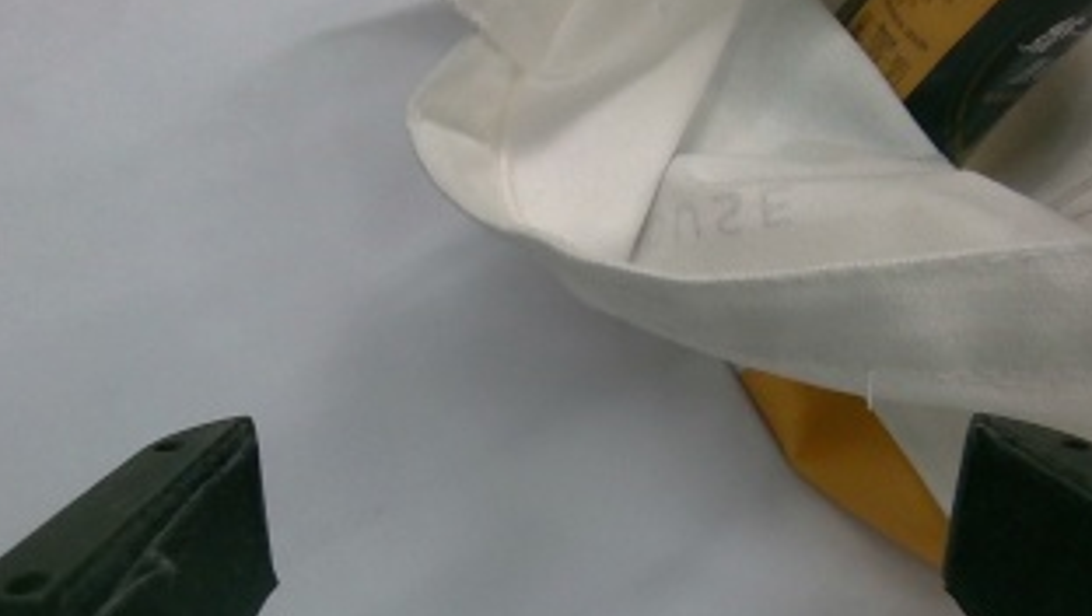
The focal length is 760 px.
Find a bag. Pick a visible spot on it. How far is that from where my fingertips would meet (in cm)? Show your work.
Where the fingertips would meet: pixel (601, 442), depth ≈ 11.2 cm
Bag: pixel (663, 124), depth ≈ 18.3 cm
Ahead = object depth − fingertip depth = 18.3 − 11.2 = 7.1 cm
Right of the fingertips ≈ 2.2 cm
Down from the fingertips ≈ -7.3 cm
Total distance = √(ahead² + right² + down²) = √(7.1² + 2.2² + (-7.3)²) = 10.4 cm
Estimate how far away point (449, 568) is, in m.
0.18
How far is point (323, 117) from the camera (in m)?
0.22
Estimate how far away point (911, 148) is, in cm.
18.1
